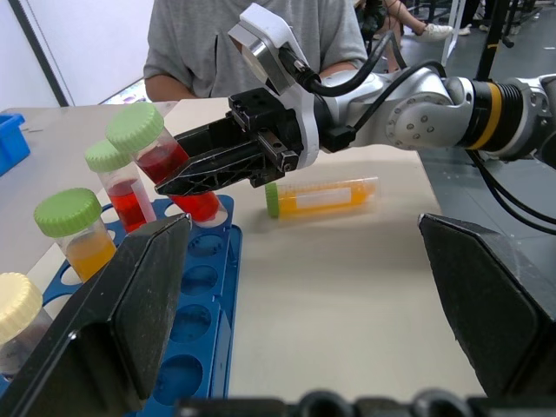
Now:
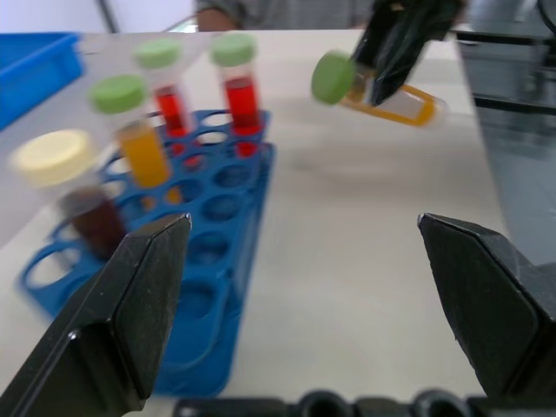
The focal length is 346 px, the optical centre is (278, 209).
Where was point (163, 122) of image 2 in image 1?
[119, 218]
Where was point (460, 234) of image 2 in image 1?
on the gripper
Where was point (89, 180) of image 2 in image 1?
[38, 322]
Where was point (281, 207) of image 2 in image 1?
[250, 294]
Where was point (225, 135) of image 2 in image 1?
hidden
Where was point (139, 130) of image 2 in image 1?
[92, 246]
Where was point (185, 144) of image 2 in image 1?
hidden
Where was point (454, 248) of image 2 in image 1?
on the gripper
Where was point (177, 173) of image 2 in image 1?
hidden
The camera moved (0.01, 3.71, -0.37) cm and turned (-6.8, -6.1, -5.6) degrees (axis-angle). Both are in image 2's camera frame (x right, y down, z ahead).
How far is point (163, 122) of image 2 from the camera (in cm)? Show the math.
Same point in image 1: (119, 218)
Lens distortion: small
With the camera's turn undone = (119, 218) rotated by (6.8, 6.1, 5.6) degrees = (163, 164)
Parallax in y = 164 - 122 = 42 px
Pixels from centre = 164 - 209 = -45 px
Depth = (focal length · move down - pixels from centre · move ahead) / parallax = (346 · 3.71 - (-45) · (-0.37)) / 42 = (1283.66 - 16.65) / 42 = 1267.01 / 42 = 30.2 cm
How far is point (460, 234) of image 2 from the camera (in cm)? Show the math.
Same point in image 1: it moves with the camera, so can't triangulate
Estimated depth ≈ 8.1 cm
